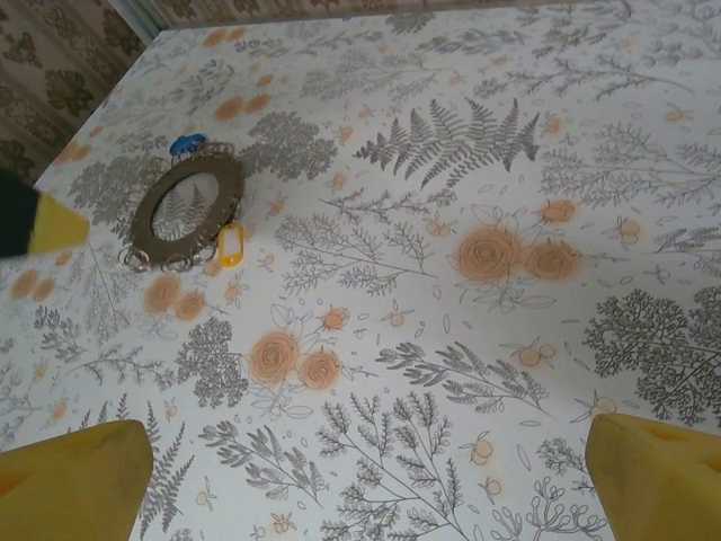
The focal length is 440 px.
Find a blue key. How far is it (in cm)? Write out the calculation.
Pixel: (187, 144)
Opposite edges: (169, 150), (205, 138)
Apparent size = √((205 − 169)² + (150 − 138)²) = 38 px
Actual size ≈ 4.6 cm
Depth = focal length × actual size ÷ apparent size = 440 × 4.6 ÷ 38 = 53.3 cm
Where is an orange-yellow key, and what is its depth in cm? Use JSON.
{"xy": [229, 245], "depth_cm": 40.3}
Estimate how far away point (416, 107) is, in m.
0.40
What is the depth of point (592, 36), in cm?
37.0
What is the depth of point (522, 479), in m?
0.24
